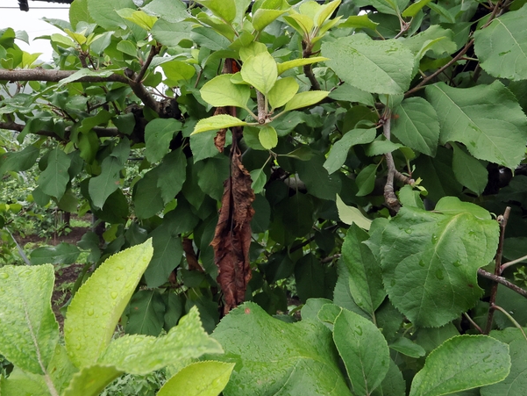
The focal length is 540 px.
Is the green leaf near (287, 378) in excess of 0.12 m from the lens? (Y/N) Y
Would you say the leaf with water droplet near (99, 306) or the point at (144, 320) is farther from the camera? the point at (144, 320)
